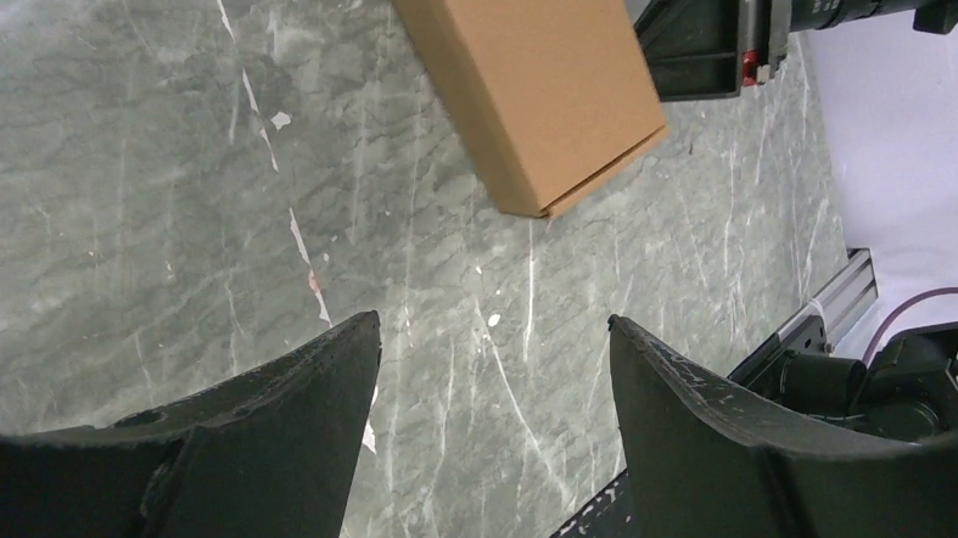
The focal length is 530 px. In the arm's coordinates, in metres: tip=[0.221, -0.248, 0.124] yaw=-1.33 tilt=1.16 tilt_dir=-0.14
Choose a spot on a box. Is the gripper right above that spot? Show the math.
Box: at (521, 31)
Going straight down, the gripper lands at: (339, 324)
Gap right in the picture: about 0.051 m
Gap up in the picture: about 0.132 m
Picture right, in the arm's axes = (cos(yaw), sin(yaw)) = (cos(-1.33), sin(-1.33)) = (0.238, -0.971)
Picture up, in the arm's axes = (-sin(yaw), cos(yaw)) = (0.971, 0.238)
Move = gap right * picture right + gap up * picture up = 0.051 * (0.238, -0.971) + 0.132 * (0.971, 0.238) = (0.140, -0.018) m
Goal = tip + move = (0.221, -0.248) + (0.140, -0.018) = (0.361, -0.266) m
Distance to move = sqrt(0.140^2 + (-0.018)^2) = 0.141 m
Lined up (within 0.02 m)? 0.141 >= 0.02, so no
